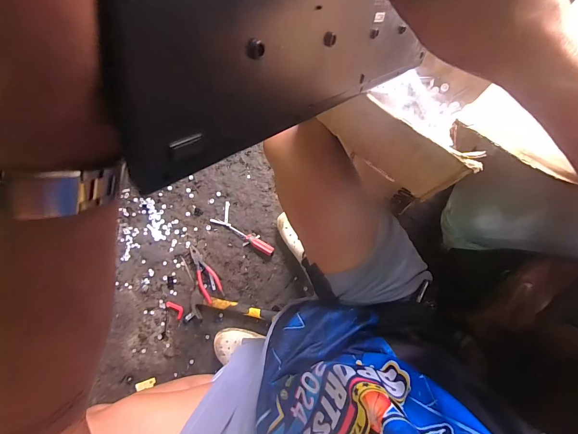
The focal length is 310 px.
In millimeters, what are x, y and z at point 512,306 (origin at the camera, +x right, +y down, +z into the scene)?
(465, 185, 640)

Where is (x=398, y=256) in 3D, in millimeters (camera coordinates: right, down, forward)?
(166, 59, 466)

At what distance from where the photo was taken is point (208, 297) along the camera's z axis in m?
0.843

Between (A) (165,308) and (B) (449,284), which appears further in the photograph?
(A) (165,308)

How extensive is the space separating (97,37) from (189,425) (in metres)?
0.531

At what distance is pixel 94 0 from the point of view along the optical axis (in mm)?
85

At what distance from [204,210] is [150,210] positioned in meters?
0.167

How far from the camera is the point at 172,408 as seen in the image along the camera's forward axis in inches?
19.04

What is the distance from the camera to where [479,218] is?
0.650 meters

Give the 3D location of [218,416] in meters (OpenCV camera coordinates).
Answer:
(-0.109, 0.308, 0.476)

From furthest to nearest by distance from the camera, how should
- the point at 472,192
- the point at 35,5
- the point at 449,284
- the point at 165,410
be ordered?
the point at 449,284, the point at 472,192, the point at 165,410, the point at 35,5

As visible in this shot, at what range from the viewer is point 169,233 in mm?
908

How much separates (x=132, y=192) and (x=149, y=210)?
8.1 cm

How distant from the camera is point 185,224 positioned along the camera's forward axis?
2.962 ft

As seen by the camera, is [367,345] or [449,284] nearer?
[367,345]

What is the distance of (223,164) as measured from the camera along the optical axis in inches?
35.46

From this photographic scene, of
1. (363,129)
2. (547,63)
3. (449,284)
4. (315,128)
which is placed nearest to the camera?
(547,63)

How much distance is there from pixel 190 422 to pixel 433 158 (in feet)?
1.639

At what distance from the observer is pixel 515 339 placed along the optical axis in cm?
59.8

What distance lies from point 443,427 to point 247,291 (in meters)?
0.649

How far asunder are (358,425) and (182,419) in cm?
30.8

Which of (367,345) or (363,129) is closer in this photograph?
(363,129)

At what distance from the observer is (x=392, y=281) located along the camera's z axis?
46.0 cm
